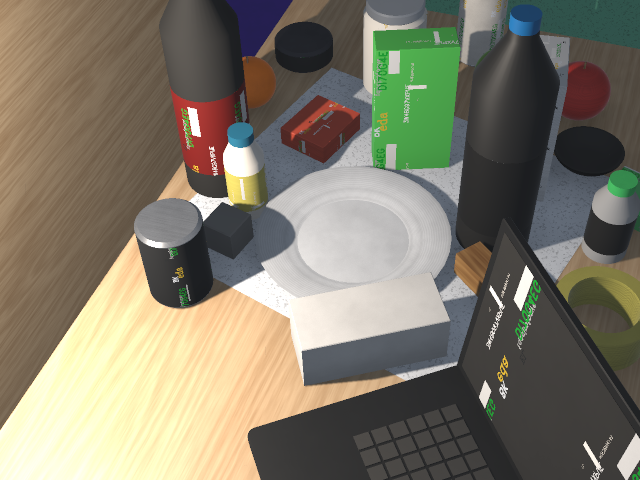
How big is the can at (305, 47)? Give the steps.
Physical size ≈ 8.2 cm
Edge pixels: (275, 47), (332, 47)
Apparent size = 332 - 275 = 57 px
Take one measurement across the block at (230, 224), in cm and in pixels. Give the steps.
Physical size ≈ 5.5 cm
Edge pixels: (218, 251), (237, 209)
Apparent size = sqrt((237 - 218)^2 + (251 - 209)^2) = 46 px
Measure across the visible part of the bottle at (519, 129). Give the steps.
Physical size ≈ 8.5 cm
Edge pixels: (468, 122), (549, 134)
Apparent size = sqrt((549 - 468)^2 + (134 - 122)^2) = 82 px
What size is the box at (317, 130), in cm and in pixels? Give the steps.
Physical size ≈ 8.9 cm
Edge pixels: (297, 150), (343, 106)
Apparent size = sqrt((343 - 297)^2 + (150 - 106)^2) = 64 px
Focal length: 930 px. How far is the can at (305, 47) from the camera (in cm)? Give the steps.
Depth = focal length * physical size / apparent size = 930 * 8.2 / 57 = 133.8 cm
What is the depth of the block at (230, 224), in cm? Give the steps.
Depth = focal length * physical size / apparent size = 930 * 5.5 / 46 = 111.2 cm
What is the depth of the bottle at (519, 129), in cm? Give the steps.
Depth = focal length * physical size / apparent size = 930 * 8.5 / 82 = 96.4 cm
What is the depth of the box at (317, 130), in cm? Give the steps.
Depth = focal length * physical size / apparent size = 930 * 8.9 / 64 = 129.3 cm
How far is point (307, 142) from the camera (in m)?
1.203
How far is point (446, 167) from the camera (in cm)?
119.8
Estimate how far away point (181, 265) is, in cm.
100.2
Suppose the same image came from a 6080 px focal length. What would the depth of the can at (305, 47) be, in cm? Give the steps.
Depth = focal length * physical size / apparent size = 6080 * 8.2 / 57 = 874.7 cm
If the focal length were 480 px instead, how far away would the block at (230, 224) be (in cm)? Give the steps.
Depth = focal length * physical size / apparent size = 480 * 5.5 / 46 = 57.4 cm
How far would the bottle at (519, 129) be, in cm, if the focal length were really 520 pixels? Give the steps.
Depth = focal length * physical size / apparent size = 520 * 8.5 / 82 = 53.9 cm
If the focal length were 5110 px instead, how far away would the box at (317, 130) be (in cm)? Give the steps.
Depth = focal length * physical size / apparent size = 5110 * 8.9 / 64 = 710.6 cm
